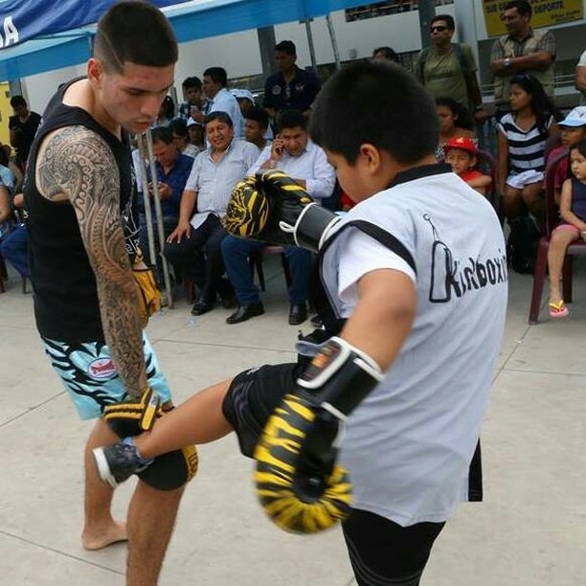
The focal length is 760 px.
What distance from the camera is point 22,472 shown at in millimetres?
3355

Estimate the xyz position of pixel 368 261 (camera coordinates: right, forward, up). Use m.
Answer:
(0.12, 1.23, 0.05)

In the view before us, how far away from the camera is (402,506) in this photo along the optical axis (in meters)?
1.46

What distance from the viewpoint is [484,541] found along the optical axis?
99.2 inches

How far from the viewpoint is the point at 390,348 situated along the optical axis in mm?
1188

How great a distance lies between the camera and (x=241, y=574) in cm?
250

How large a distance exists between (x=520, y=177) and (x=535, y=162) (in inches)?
6.0

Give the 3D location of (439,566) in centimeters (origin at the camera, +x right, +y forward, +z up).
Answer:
(47, 242, -87)

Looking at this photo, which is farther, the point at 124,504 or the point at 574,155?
the point at 574,155

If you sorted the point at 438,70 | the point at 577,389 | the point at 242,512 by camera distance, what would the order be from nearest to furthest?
1. the point at 242,512
2. the point at 577,389
3. the point at 438,70

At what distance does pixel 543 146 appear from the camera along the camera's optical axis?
5.44 meters

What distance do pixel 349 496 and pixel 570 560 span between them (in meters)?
1.45

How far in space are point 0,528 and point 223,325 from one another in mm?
2499

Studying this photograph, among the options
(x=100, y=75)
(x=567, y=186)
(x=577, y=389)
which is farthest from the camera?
(x=567, y=186)

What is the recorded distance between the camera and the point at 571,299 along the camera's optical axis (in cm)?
480

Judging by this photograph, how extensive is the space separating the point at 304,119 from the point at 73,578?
3758 mm

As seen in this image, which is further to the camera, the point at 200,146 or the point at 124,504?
the point at 200,146

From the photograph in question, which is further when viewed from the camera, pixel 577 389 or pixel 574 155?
pixel 574 155

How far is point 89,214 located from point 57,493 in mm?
1701

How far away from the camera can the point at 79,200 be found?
6.17 feet

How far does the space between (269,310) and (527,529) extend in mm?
3139

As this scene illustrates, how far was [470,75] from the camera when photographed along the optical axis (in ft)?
21.5

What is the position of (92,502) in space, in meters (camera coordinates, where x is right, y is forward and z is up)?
(-0.69, 2.62, -0.72)
